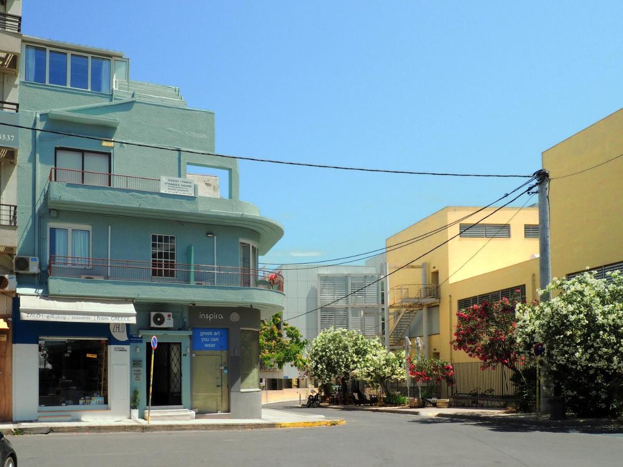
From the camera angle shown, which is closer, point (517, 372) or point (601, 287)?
point (601, 287)

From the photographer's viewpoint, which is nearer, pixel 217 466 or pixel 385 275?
pixel 217 466

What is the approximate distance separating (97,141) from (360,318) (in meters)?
47.9

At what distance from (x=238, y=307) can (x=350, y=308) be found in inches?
1736

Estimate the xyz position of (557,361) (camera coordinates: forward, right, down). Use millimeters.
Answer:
(23469, 7704, 4011)

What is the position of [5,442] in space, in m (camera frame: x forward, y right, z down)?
(10.73, -4.38, 3.00)

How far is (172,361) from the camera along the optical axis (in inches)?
1089

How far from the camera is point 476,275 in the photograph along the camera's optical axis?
47.8 meters

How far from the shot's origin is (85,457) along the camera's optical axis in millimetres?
15016

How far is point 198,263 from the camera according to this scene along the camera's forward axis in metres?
28.4

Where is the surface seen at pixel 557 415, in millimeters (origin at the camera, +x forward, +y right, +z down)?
(23984, 7890, 5845)

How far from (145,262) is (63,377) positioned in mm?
4917

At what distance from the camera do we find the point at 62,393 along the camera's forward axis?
2578 centimetres

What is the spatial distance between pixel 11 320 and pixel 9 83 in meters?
8.58

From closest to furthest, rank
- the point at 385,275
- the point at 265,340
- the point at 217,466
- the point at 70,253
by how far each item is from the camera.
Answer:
the point at 217,466, the point at 70,253, the point at 385,275, the point at 265,340

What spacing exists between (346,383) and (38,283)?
24.6 metres

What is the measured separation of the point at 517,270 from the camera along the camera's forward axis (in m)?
39.9

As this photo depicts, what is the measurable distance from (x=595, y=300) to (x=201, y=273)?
14102mm

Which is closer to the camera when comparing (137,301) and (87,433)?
(87,433)

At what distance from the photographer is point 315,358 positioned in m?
46.5

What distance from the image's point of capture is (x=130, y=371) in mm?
26656

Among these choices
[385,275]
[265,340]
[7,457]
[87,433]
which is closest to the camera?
[7,457]

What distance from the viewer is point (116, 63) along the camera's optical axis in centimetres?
2920
